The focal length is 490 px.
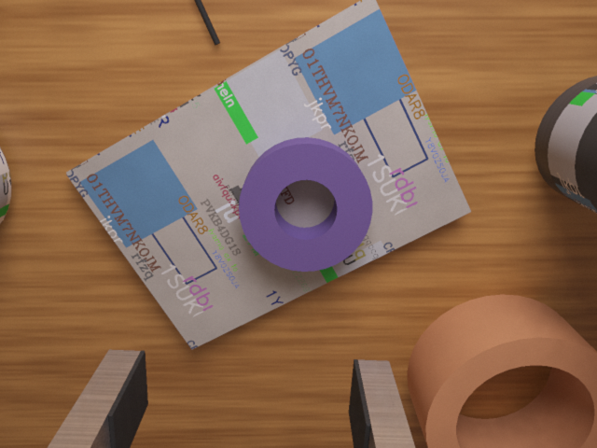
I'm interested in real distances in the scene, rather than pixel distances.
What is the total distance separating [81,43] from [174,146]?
0.069 m

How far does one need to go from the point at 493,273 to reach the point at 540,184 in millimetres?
58

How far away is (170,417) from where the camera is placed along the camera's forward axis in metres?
0.328

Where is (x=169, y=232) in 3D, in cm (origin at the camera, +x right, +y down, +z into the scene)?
(-7.2, 0.5, 27.5)

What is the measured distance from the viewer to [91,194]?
0.878ft

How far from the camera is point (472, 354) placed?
0.261 meters

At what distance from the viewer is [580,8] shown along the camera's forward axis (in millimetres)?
249

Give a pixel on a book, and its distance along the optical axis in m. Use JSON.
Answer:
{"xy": [219, 139], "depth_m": 0.259}

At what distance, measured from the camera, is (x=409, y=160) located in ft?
0.863

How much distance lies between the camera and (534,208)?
11.14 inches

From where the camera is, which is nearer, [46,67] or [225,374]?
[46,67]

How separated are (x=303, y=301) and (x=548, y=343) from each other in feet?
0.444

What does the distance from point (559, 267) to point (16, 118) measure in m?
0.319

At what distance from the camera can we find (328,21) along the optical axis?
240mm

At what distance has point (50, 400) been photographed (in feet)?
1.060

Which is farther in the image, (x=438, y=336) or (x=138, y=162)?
(x=438, y=336)

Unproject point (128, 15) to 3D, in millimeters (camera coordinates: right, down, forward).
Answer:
(-85, -105, 248)
